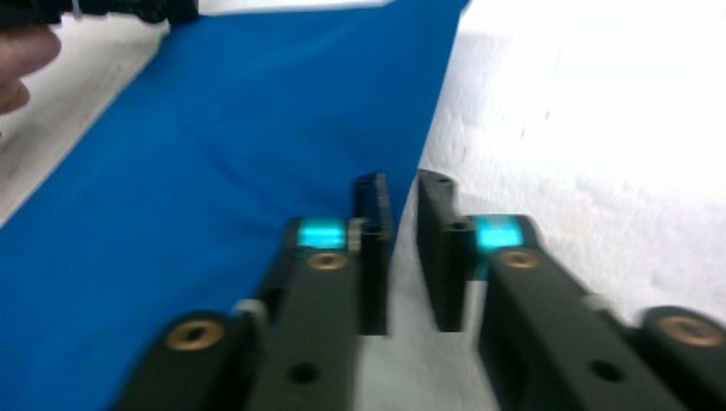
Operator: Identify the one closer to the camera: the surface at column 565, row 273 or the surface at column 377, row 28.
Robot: The surface at column 565, row 273
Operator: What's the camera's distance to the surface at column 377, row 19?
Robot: ~0.161m
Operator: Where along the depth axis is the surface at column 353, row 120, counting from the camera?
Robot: ~0.141m
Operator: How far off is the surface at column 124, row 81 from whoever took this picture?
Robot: ~0.214m
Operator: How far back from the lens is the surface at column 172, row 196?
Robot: ~0.155m
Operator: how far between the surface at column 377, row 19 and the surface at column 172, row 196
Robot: ~0.116m
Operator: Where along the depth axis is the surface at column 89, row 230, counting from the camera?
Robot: ~0.160m
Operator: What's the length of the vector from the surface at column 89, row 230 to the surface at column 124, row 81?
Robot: ~0.101m
